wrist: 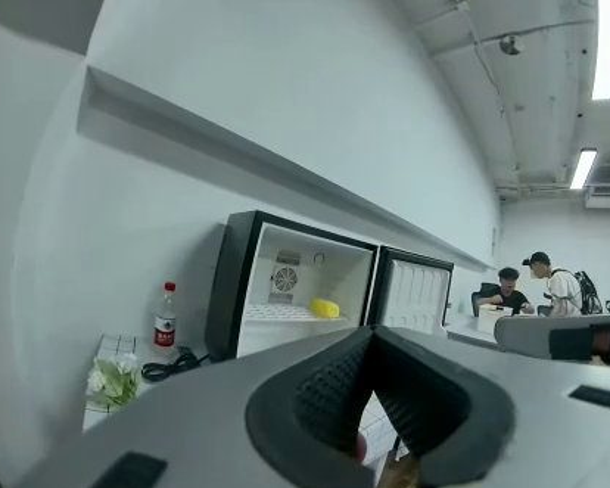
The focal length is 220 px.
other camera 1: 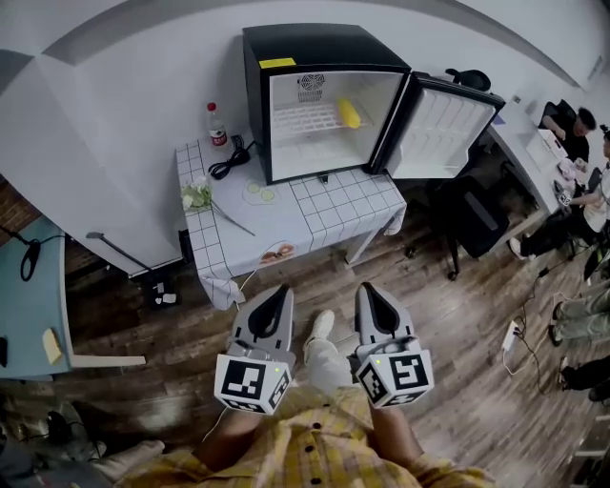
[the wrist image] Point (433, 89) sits 139 centimeters from the camera.
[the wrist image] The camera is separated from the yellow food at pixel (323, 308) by 68 centimeters.
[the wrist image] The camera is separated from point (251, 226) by 51 centimeters.
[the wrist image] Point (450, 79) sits 153 centimeters from the camera.
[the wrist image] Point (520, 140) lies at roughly 195 centimeters from the camera.
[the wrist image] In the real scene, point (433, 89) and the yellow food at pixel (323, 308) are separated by 194 centimeters, point to point.
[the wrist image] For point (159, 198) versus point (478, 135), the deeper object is point (478, 135).
